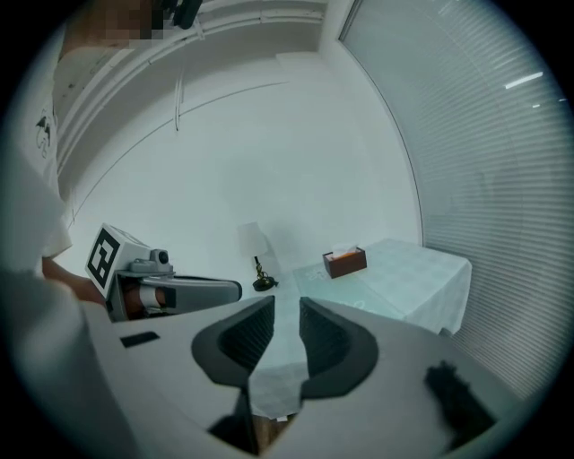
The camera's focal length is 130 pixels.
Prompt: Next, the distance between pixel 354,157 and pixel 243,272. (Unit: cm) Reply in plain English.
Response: Pixel 354,157 and pixel 243,272 are 110.9 centimeters apart.

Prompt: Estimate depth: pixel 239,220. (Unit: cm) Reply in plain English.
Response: The photo places pixel 239,220 at a depth of 82.3 centimeters.

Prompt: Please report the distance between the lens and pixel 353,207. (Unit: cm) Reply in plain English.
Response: Pixel 353,207 appears at a camera distance of 86.4 centimeters.

